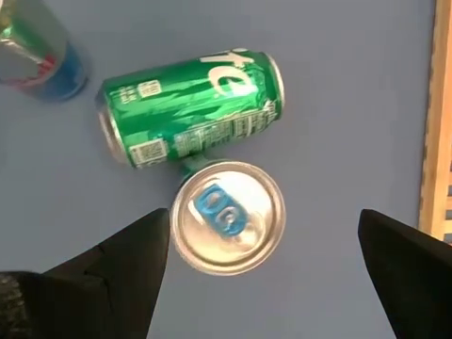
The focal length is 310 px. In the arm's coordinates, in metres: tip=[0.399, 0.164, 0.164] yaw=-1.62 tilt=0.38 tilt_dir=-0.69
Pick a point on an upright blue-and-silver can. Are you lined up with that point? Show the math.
Upright blue-and-silver can: at (227, 217)
Going straight down, the gripper lands at: (252, 212)
Gap right in the picture: about -0.011 m
Gap up in the picture: about -0.002 m
Picture right, in the arm's axes = (cos(yaw), sin(yaw)) = (cos(-1.62), sin(-1.62)) = (-0.049, -0.999)
Picture up, in the arm's axes = (-sin(yaw), cos(yaw)) = (0.999, -0.049)
Move = gap right * picture right + gap up * picture up = -0.011 * (-0.049, -0.999) + (-0.002) * (0.999, -0.049) = (-0.001, 0.011) m
Target = tip + move = (0.399, 0.164) + (-0.001, 0.011) = (0.398, 0.175) m
Distance to move = sqrt((-0.001)^2 + 0.011^2) = 0.011 m
Lined up (within 0.02 m)? 0.011 < 0.02, so yes
